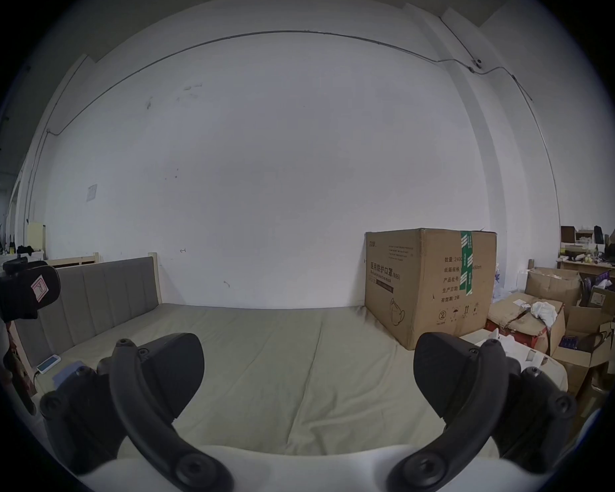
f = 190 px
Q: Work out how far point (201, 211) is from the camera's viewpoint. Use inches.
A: 44.8 inches or so.
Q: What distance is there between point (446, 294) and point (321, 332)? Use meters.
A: It's about 0.592 meters.
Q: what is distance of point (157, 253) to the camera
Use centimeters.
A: Roughly 112.3 centimeters.
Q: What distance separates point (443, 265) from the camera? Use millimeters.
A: About 616 millimeters.
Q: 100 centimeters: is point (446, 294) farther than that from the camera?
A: No.
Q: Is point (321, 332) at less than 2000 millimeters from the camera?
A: Yes.
